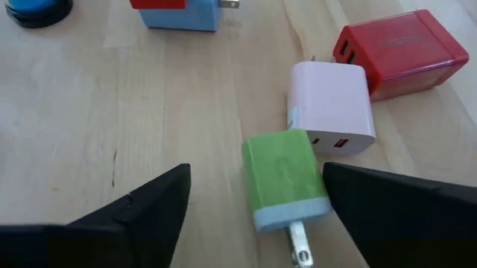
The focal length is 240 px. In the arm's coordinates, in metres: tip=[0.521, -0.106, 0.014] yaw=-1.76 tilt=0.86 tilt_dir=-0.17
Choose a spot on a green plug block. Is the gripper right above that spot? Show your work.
Green plug block: pixel (283, 179)
Spot straight below the gripper: (261, 174)
Error right in the picture: about 0.009 m
Error up in the picture: about -0.004 m
Picture right, in the arm's axes = (cos(yaw), sin(yaw)) = (cos(-1.76), sin(-1.76)) = (-0.188, -0.982)
Picture up, in the arm's axes = (-sin(yaw), cos(yaw)) = (0.982, -0.188)
Move = error right * picture right + error up * picture up = 0.009 * (-0.188, -0.982) + (-0.004) * (0.982, -0.188) = (-0.006, -0.008) m
Goal = tip + move = (0.521, -0.106) + (-0.006, -0.008) = (0.515, -0.114) m
Length of the move = sqrt((-0.006)^2 + (-0.008)^2) = 0.010 m
Lined up (within 0.02 m)? 0.010 < 0.02, so yes
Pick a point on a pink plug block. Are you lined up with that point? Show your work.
Pink plug block: pixel (332, 108)
Spot straight below the gripper: (261, 174)
Error right in the picture: about 0.036 m
Error up in the picture: about 0.033 m
Picture right, in the arm's axes = (cos(yaw), sin(yaw)) = (cos(-1.76), sin(-1.76)) = (-0.188, -0.982)
Picture up, in the arm's axes = (-sin(yaw), cos(yaw)) = (0.982, -0.188)
Move = error right * picture right + error up * picture up = 0.036 * (-0.188, -0.982) + 0.033 * (0.982, -0.188) = (0.026, -0.042) m
Goal = tip + move = (0.521, -0.106) + (0.026, -0.042) = (0.547, -0.148) m
Length of the move = sqrt(0.026^2 + (-0.042)^2) = 0.049 m
Lined up (within 0.02 m)? 0.049 >= 0.02, so no
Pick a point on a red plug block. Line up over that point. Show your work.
Red plug block: pixel (395, 52)
Spot straight below the gripper: (261, 174)
Error right in the picture: about 0.079 m
Error up in the picture: about 0.070 m
Picture right, in the arm's axes = (cos(yaw), sin(yaw)) = (cos(-1.76), sin(-1.76)) = (-0.188, -0.982)
Picture up, in the arm's axes = (-sin(yaw), cos(yaw)) = (0.982, -0.188)
Move = error right * picture right + error up * picture up = 0.079 * (-0.188, -0.982) + 0.070 * (0.982, -0.188) = (0.054, -0.091) m
Goal = tip + move = (0.521, -0.106) + (0.054, -0.091) = (0.575, -0.197) m
Length of the move = sqrt(0.054^2 + (-0.091)^2) = 0.106 m
Already lined up (within 0.02 m)? 0.106 >= 0.02, so no
